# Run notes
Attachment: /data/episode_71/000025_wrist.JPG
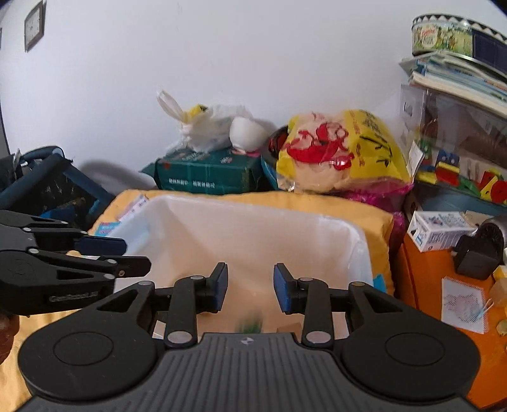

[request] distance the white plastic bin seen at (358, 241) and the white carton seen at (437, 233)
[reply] 13.5 centimeters.
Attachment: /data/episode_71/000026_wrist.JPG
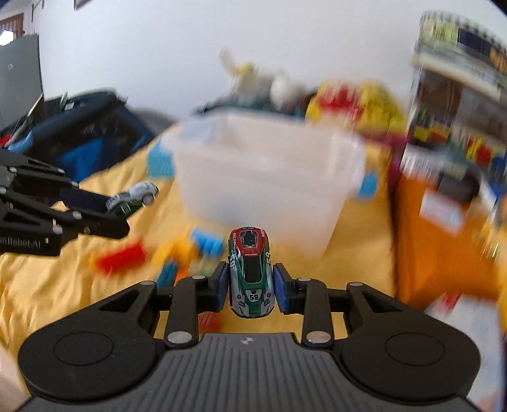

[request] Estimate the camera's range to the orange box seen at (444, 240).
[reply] 22.2 centimeters.
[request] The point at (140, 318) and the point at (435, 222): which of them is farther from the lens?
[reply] The point at (435, 222).
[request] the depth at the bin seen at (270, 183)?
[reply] 26.7 centimeters.
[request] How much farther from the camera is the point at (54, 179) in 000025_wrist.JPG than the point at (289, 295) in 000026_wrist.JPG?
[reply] 41.1 centimeters.
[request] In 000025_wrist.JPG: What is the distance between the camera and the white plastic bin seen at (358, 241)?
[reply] 21.5 centimeters.
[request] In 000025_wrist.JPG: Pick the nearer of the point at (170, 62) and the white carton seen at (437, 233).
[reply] The white carton seen at (437, 233).
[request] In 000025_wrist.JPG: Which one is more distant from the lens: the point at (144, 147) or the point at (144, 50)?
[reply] The point at (144, 147).
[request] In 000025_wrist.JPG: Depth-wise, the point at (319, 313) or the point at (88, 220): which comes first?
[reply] The point at (319, 313).
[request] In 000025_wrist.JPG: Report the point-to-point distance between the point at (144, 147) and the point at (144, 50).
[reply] 35.0 centimeters.
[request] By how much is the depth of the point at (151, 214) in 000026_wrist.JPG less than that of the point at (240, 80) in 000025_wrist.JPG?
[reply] 18.9 centimeters.
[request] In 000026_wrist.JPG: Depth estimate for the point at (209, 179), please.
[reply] 30.6 centimeters.
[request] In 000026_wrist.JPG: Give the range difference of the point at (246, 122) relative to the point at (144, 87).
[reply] -50.7 centimeters.
